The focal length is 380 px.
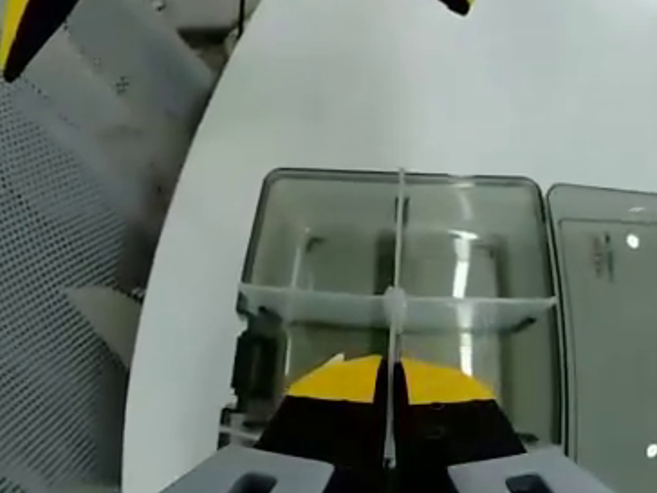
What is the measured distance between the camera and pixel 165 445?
0.532 ft

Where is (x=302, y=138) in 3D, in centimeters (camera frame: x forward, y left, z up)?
(22.2, 1.7, 6.4)

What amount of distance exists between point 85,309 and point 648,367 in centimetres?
28.4

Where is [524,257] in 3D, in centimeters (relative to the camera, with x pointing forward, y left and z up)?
(14.5, -8.1, -0.6)

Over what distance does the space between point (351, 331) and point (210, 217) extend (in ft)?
0.330

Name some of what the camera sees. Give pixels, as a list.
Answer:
- thin clear divider [397,244]

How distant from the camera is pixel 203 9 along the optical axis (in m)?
0.916

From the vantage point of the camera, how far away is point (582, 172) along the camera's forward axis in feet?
0.600

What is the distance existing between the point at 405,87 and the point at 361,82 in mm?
29

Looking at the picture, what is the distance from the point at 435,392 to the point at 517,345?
0.246 feet

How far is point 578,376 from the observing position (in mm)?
122

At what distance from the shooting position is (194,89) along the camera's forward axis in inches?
9.80

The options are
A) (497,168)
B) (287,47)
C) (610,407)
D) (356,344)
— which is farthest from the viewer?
(287,47)

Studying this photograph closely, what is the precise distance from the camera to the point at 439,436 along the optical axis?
0.234 ft

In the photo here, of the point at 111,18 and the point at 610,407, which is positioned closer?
the point at 610,407

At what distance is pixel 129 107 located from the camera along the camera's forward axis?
210 millimetres

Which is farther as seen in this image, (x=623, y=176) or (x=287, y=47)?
(x=287, y=47)

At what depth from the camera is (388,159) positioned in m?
0.205
